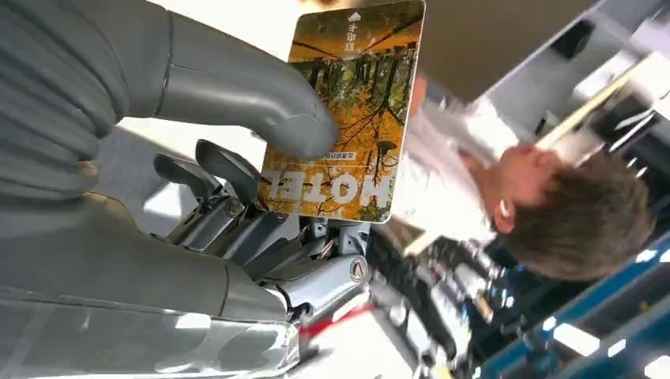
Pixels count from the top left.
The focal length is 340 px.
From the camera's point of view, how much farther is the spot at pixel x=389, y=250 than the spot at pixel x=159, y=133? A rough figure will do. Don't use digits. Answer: one thousand six hundred eighty-two millimetres
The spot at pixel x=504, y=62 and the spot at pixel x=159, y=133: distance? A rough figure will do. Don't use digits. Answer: four hundred four millimetres
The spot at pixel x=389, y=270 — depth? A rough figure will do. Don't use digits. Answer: two thousand five millimetres
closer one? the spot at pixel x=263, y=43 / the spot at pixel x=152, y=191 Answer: the spot at pixel x=263, y=43
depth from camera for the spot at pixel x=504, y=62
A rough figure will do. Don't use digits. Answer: three hundred ten millimetres
